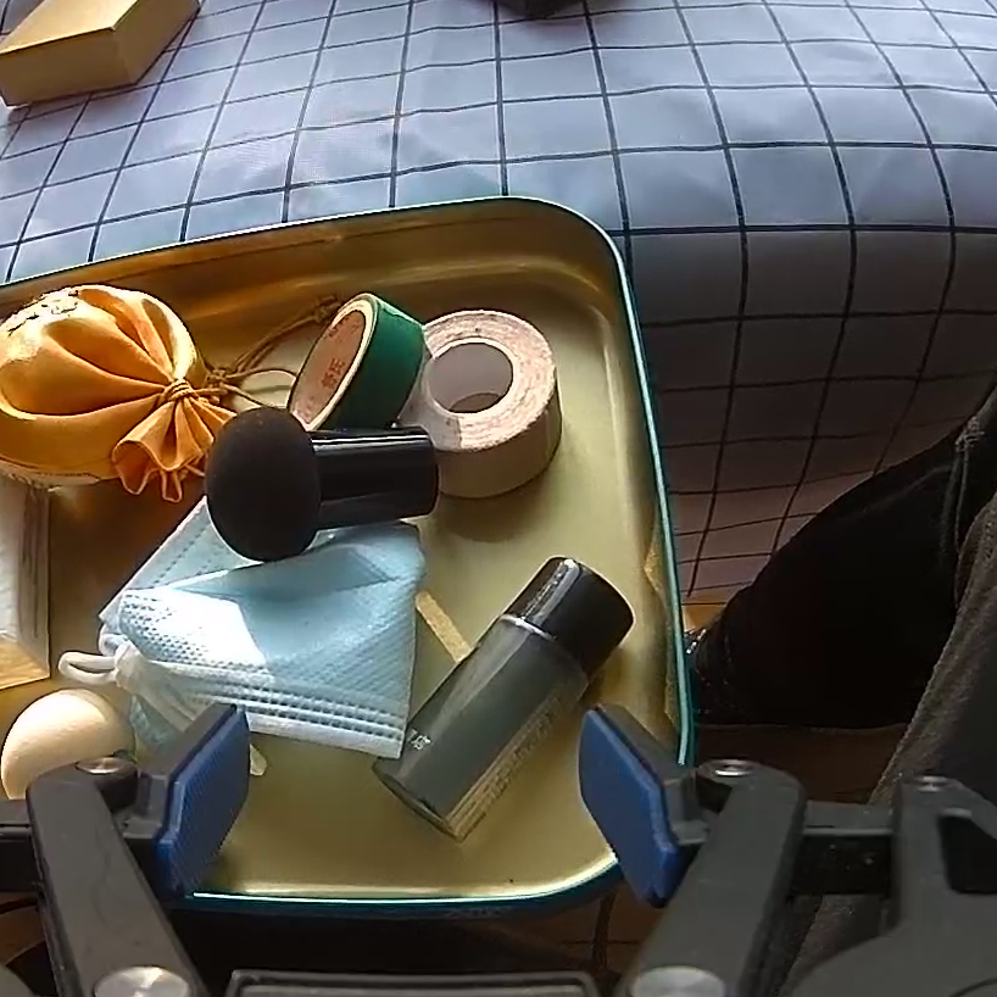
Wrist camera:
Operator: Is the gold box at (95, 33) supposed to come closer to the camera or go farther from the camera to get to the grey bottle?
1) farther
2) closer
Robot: 2) closer
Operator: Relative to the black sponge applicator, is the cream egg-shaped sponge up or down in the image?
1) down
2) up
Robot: 1) down
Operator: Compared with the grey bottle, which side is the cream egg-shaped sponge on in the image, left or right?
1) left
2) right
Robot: 1) left
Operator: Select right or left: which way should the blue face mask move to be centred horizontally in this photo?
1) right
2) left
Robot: 1) right
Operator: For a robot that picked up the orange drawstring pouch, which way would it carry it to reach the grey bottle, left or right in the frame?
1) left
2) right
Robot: 2) right
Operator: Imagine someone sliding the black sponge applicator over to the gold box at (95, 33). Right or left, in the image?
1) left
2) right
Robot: 1) left
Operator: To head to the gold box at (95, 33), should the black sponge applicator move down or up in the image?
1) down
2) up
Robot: 2) up
